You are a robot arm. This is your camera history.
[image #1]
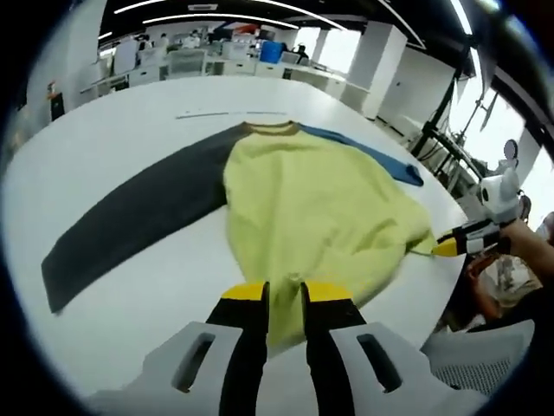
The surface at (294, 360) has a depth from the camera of 113 millimeters.
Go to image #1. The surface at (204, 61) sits 1442 millimeters from the camera.
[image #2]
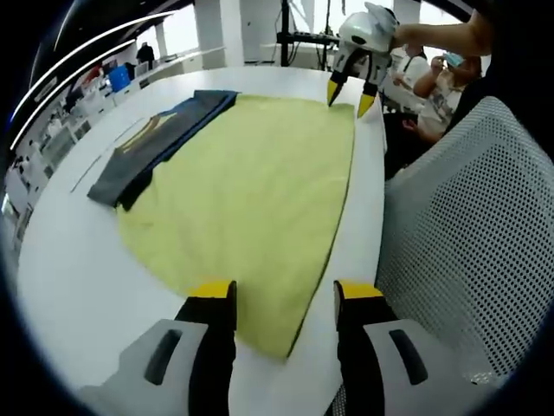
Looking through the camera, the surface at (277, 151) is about 217 millimeters away.
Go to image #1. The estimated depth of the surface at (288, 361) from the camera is 112 millimeters.
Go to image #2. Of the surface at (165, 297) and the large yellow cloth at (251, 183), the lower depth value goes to the surface at (165, 297).
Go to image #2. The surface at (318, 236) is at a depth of 151 millimeters.
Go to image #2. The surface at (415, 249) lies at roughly 127 millimeters from the camera.
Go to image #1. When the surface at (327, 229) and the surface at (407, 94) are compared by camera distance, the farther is the surface at (407, 94).
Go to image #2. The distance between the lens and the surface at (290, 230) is 153 millimeters.
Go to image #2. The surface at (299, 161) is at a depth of 205 millimeters.
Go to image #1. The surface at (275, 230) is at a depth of 198 millimeters.
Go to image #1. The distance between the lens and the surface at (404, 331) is 140 millimeters.
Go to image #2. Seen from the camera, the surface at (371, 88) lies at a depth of 235 millimeters.
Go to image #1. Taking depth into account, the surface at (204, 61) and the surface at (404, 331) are 2411 millimeters apart.
